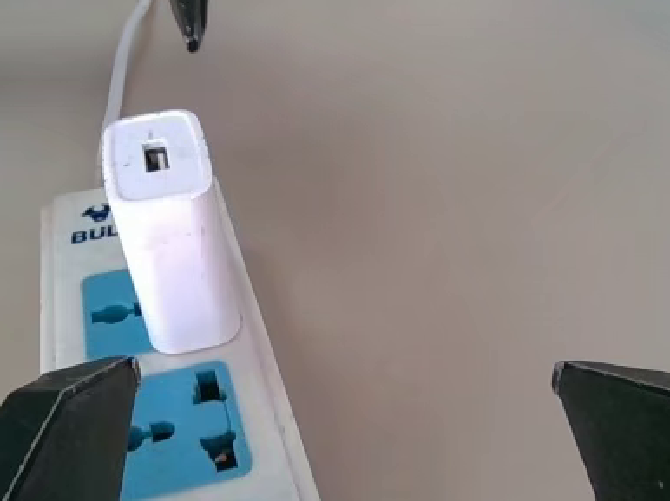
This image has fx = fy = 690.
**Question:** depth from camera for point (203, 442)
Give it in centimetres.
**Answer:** About 15.3 centimetres

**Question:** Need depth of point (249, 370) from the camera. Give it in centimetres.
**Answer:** About 16.7 centimetres

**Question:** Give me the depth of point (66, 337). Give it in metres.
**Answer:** About 0.173 metres

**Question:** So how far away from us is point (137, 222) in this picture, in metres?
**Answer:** About 0.148 metres

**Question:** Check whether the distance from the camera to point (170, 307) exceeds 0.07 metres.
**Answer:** Yes

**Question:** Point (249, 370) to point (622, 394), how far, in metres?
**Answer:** About 0.100 metres

